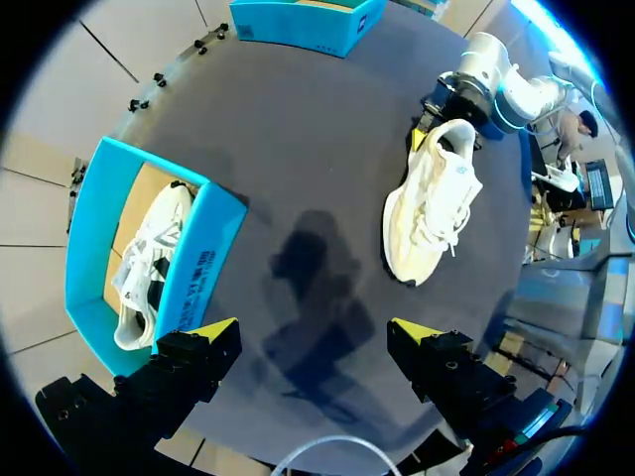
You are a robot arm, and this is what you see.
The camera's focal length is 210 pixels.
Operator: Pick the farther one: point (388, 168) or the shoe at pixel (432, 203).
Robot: Point (388, 168)
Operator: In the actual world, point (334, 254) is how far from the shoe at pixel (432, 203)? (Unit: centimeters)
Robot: 16.7 centimeters
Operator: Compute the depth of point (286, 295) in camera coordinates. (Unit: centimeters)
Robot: 32.8 centimeters
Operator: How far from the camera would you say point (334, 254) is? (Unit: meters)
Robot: 0.332 meters
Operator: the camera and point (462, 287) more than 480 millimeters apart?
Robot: Nope
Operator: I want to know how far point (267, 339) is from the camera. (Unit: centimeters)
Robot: 32.4 centimeters
